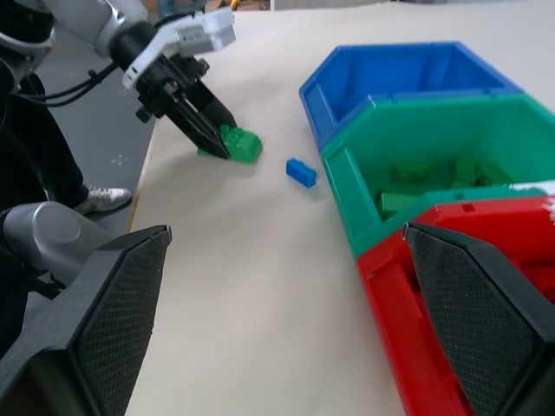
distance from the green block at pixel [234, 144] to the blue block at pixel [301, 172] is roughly 76 millimeters
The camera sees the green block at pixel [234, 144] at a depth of 344 millimeters.
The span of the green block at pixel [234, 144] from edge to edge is 40 millimeters.
